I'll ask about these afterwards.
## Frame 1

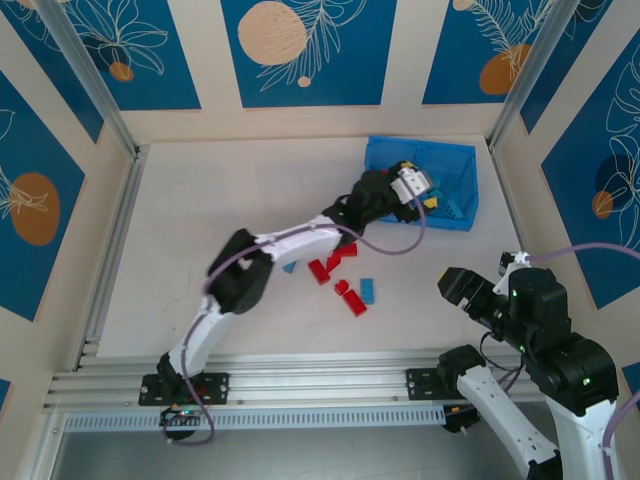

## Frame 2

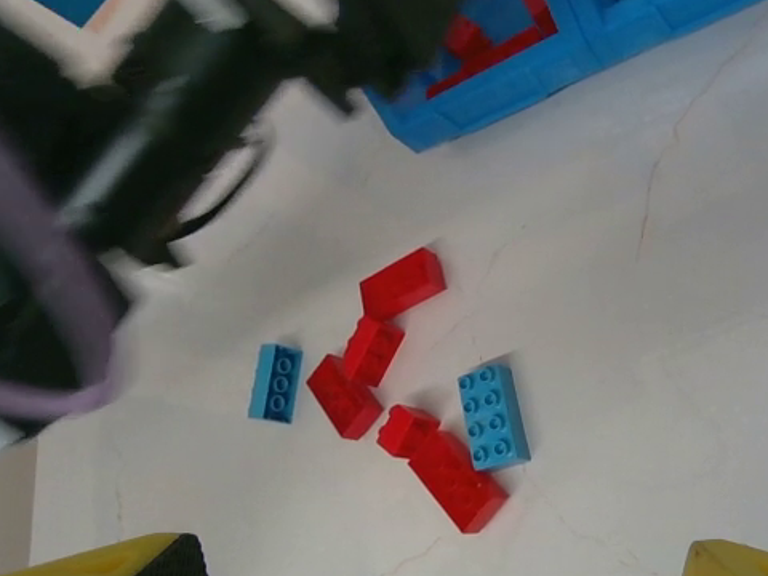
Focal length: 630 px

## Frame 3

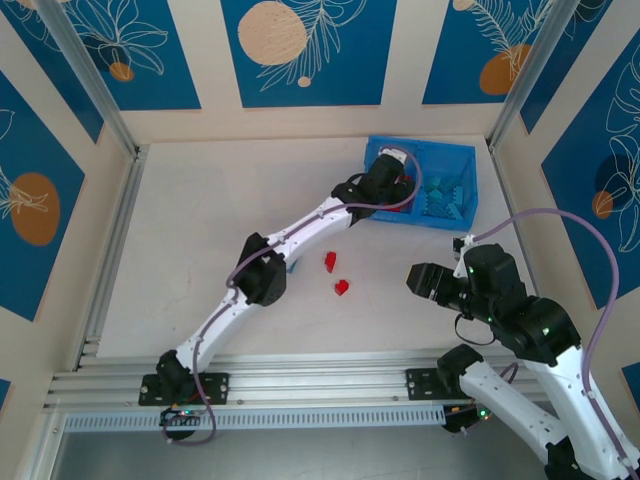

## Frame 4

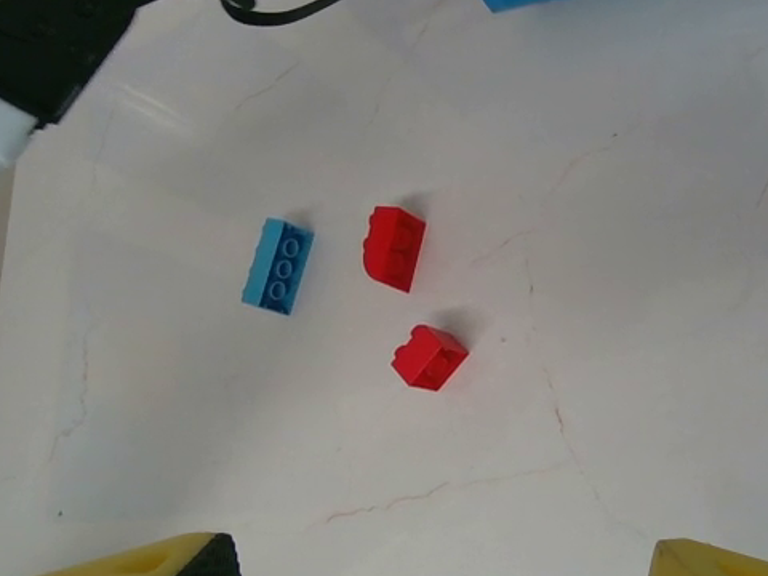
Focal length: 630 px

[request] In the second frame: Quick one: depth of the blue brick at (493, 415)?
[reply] 39.9 centimetres
